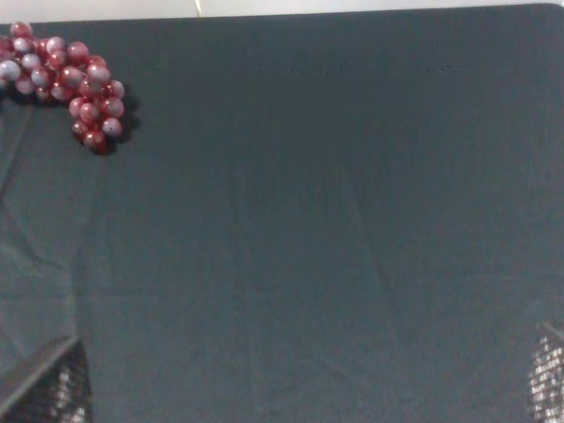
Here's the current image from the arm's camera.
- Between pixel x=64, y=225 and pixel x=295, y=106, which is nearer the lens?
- pixel x=64, y=225
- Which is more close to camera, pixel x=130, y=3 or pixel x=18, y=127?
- pixel x=18, y=127
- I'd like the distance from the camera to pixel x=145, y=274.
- 0.434 metres
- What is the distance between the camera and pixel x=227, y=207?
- 0.476 metres
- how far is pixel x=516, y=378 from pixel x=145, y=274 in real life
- 0.273 metres
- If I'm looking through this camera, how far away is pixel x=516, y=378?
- 0.384 metres
